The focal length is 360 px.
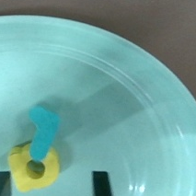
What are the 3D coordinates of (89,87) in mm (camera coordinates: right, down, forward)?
(-4, -5, 178)

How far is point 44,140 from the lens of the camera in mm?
177

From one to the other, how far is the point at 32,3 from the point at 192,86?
98mm

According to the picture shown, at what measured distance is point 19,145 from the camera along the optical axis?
0.186 metres

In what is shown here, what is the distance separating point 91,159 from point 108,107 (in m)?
0.031

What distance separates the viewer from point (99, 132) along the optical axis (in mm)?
190

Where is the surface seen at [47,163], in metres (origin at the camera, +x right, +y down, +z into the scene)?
(-0.026, 0.033, 0.186)

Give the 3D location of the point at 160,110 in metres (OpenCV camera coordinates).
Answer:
(0.031, 0.006, 0.182)

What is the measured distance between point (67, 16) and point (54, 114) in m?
0.049

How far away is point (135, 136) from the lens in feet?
0.631

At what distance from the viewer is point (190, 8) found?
0.184 metres

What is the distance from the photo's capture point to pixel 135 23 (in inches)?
7.15

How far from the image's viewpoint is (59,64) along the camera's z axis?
16.9 cm

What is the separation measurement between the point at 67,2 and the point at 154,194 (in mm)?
115

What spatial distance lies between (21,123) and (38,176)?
2.9 centimetres

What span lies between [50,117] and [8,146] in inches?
1.12

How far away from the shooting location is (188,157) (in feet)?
0.634

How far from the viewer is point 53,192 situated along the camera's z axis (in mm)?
199
